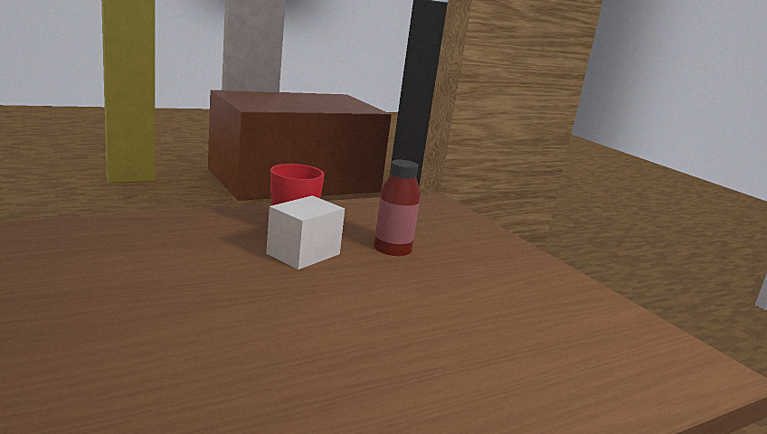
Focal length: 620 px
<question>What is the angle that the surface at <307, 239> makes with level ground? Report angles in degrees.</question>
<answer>90 deg.</answer>
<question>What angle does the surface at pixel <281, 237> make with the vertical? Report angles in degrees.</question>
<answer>0 deg.</answer>
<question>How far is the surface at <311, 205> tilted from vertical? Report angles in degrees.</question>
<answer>90 deg.</answer>
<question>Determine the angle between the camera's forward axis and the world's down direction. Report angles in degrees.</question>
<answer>70 deg.</answer>
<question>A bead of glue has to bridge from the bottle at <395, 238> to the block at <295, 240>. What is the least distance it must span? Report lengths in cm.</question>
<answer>4.7cm.</answer>
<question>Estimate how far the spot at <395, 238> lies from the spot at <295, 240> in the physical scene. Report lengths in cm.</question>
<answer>12.2cm.</answer>
